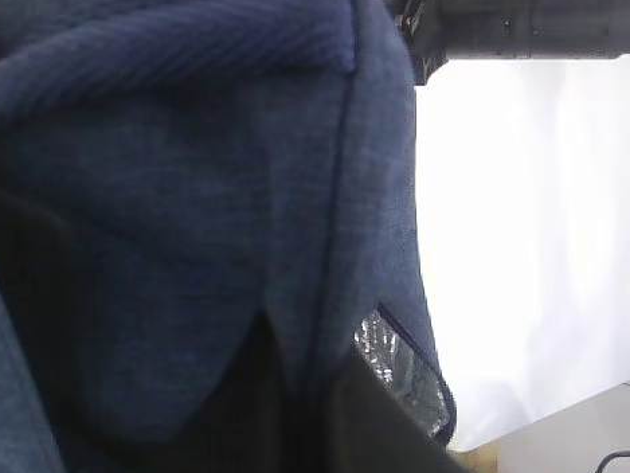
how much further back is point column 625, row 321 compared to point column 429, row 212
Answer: Roughly 0.206 meters.
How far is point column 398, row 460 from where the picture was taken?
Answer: Point column 398, row 460 sits about 0.076 meters away.
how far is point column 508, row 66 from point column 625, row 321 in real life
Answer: About 0.332 meters apart.
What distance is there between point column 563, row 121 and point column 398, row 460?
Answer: About 0.642 meters apart.
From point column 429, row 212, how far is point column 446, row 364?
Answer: roughly 0.129 meters
